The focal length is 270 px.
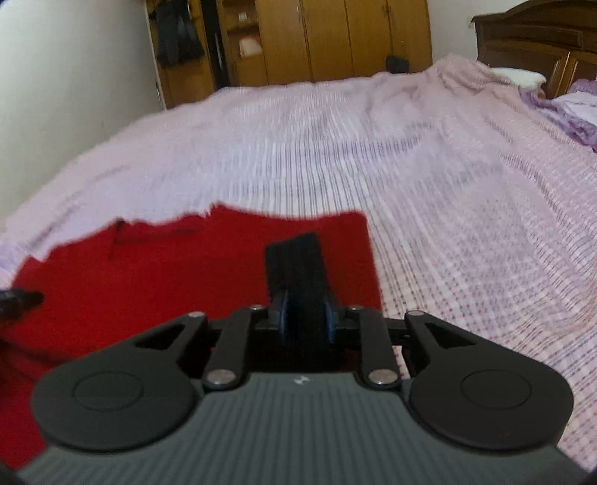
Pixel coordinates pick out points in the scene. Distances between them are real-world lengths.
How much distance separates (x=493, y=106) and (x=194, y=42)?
113.57 inches

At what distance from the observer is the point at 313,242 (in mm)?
172

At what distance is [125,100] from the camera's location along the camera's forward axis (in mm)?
2202

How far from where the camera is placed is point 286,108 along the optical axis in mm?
690

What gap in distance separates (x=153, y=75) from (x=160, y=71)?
0.102 metres

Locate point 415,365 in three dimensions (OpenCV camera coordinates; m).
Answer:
(0.033, 0.039, 0.069)

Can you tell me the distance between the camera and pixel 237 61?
244.1 cm

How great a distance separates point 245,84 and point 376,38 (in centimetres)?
136.3

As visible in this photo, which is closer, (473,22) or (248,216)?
(248,216)

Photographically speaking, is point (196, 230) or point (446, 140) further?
point (446, 140)

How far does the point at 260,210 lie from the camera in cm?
27.8

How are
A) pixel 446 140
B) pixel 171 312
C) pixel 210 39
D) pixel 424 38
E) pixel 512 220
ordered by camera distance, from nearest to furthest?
pixel 171 312
pixel 512 220
pixel 446 140
pixel 424 38
pixel 210 39

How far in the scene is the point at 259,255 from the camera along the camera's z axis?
205mm

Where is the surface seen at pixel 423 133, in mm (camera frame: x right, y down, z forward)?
(192, -155, 390)

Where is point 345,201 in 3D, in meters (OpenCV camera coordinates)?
(0.042, -0.029, 0.270)

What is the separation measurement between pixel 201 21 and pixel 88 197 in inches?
112.40

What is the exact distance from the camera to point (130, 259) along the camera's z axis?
0.235m

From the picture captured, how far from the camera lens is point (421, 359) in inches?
2.61

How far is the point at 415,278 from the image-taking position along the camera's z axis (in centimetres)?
17.2

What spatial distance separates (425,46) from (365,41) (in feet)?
1.976

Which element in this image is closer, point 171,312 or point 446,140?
point 171,312

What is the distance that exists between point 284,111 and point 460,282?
24.21 inches

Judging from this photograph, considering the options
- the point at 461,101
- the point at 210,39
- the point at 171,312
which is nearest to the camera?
the point at 171,312
